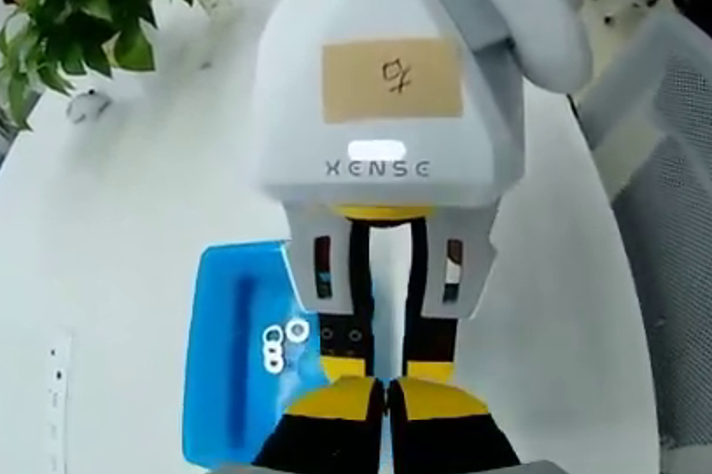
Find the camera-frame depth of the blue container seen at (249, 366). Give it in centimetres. 26 centimeters.
